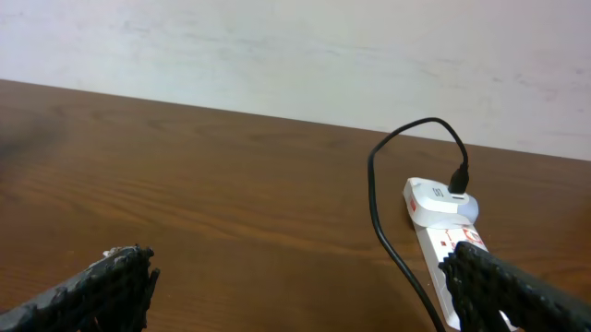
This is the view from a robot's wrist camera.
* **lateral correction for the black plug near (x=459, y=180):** right
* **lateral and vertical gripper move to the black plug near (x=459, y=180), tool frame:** 0.185 meters right; 0.083 meters down
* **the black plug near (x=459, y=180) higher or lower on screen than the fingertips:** higher
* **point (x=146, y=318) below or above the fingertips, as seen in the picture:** below
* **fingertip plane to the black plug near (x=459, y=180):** 0.226 meters
